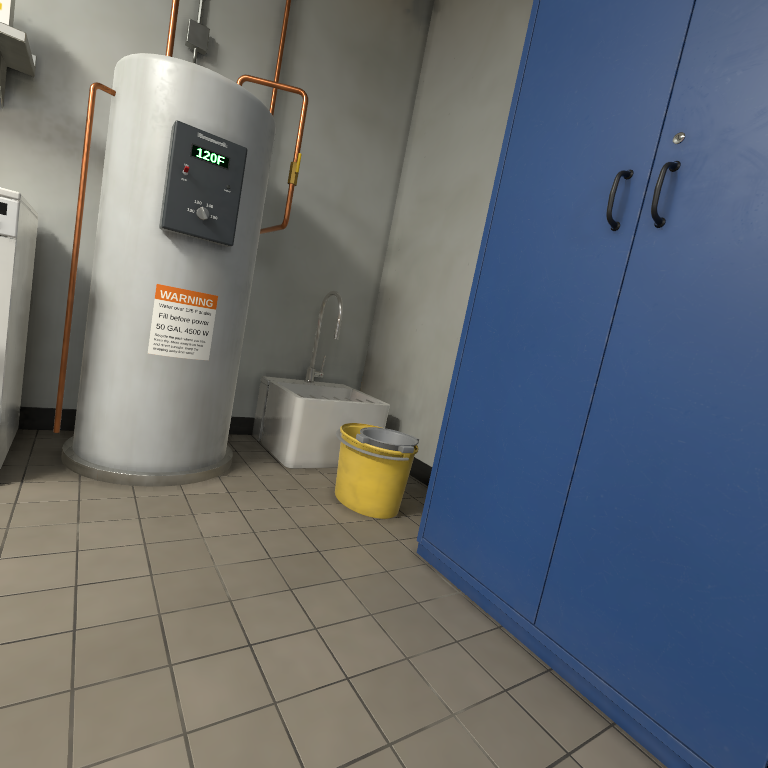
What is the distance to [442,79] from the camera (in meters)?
2.257

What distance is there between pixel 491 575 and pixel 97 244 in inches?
63.45

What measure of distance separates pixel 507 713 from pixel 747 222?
100.5 centimetres

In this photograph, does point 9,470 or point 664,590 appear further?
point 9,470

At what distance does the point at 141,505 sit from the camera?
1.369 meters

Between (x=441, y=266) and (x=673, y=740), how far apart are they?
182.0 cm

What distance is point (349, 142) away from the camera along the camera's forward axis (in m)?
2.285

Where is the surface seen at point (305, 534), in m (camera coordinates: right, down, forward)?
(-0.248, 0.475, 1.392)

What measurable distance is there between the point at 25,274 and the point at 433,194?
5.700ft

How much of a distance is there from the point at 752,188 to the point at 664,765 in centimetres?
104.8

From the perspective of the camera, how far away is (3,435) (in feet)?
4.495

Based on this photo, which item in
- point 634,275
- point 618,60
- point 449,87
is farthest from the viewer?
point 449,87

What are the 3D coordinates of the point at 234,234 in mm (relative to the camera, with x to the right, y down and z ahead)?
(-500, -500, 1475)

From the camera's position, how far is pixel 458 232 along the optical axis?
2055 mm

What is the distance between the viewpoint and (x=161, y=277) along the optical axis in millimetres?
1431

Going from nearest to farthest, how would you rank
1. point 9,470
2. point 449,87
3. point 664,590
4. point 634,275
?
point 664,590 → point 634,275 → point 9,470 → point 449,87

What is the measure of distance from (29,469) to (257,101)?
4.750 ft

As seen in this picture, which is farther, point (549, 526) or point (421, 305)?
point (421, 305)

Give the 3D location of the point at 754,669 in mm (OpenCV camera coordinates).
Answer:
(597, 460, 711)

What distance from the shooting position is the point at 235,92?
1429mm

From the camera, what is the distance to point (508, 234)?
1212 millimetres

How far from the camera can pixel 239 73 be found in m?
1.946

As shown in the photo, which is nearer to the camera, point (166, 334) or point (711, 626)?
point (711, 626)
